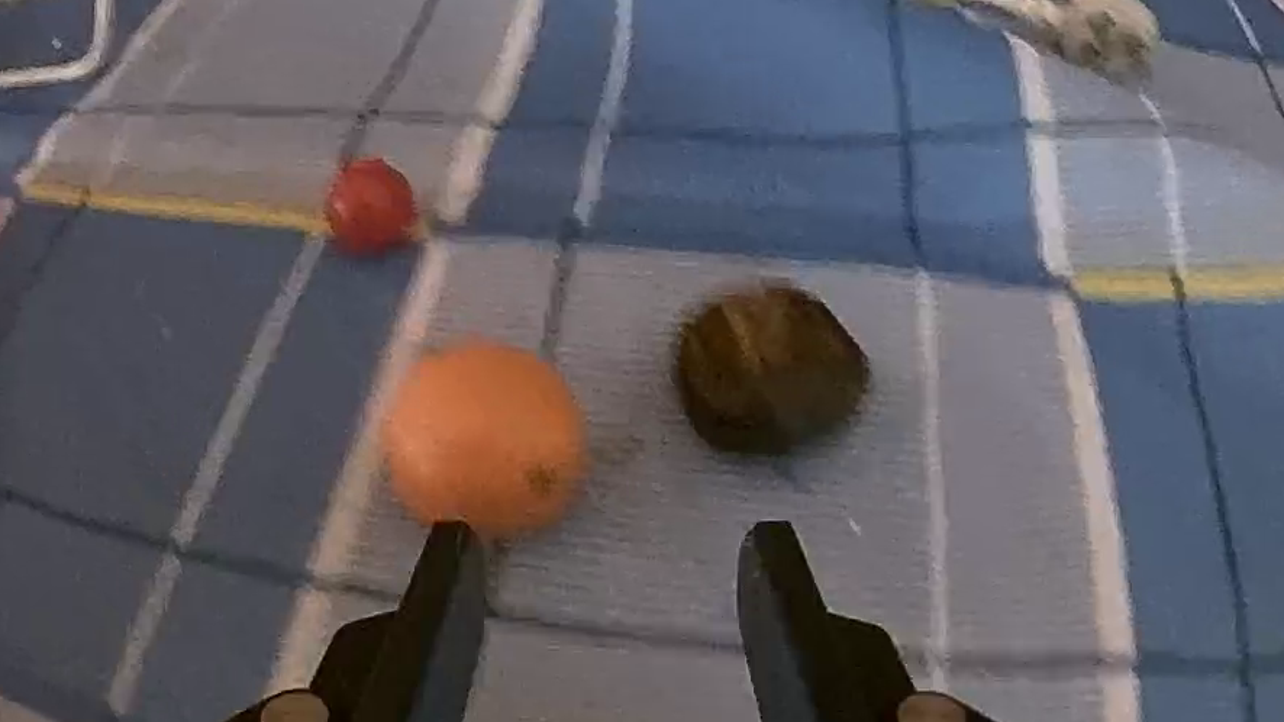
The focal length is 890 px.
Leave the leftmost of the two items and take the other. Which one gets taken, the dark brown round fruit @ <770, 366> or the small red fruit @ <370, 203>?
the dark brown round fruit
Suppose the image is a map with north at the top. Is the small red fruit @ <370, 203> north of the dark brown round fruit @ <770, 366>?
yes
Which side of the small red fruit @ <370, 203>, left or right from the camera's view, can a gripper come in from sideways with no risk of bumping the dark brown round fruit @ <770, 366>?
left
